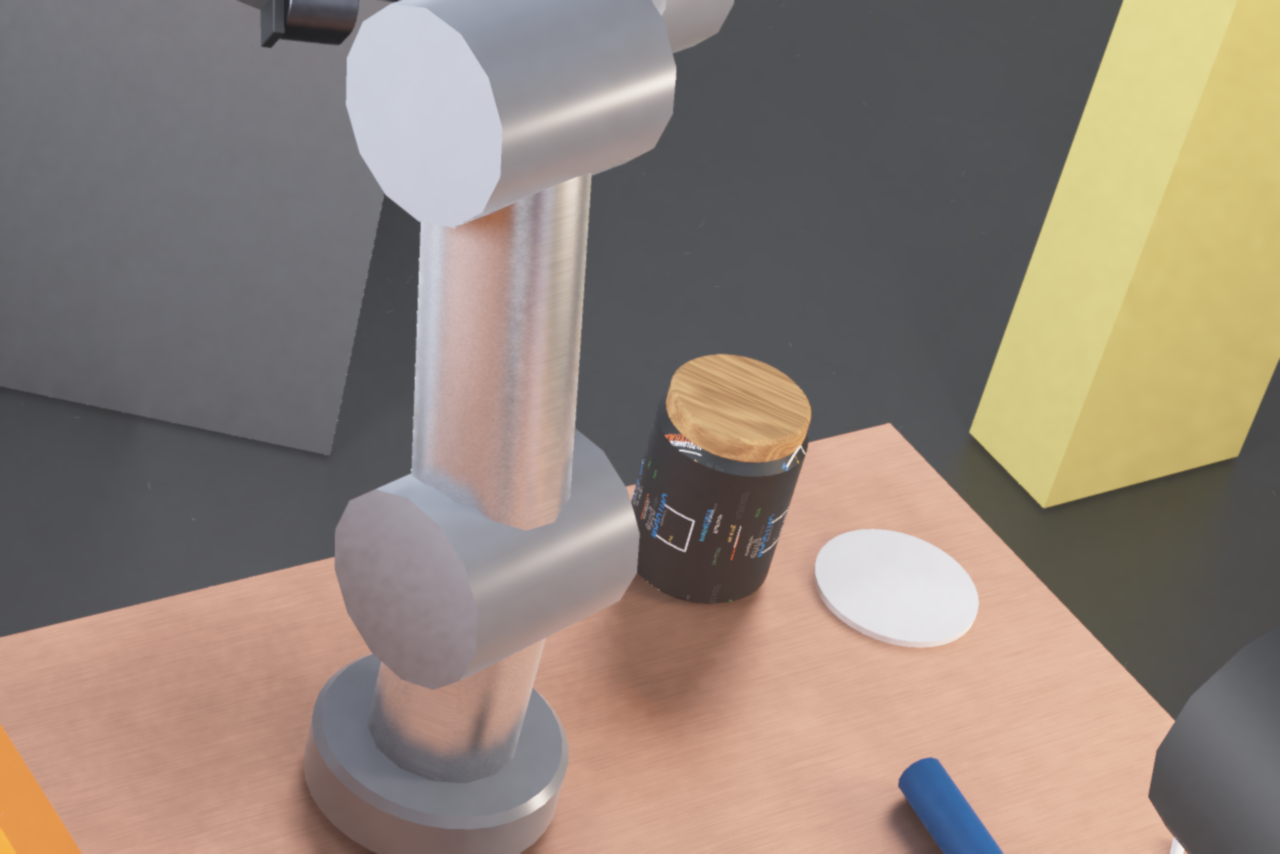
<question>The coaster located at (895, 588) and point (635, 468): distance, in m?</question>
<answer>1.11</answer>
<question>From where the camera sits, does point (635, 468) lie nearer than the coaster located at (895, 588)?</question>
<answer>No.</answer>
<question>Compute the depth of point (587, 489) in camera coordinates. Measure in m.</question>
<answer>1.46</answer>
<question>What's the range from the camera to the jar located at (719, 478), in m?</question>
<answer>1.66</answer>
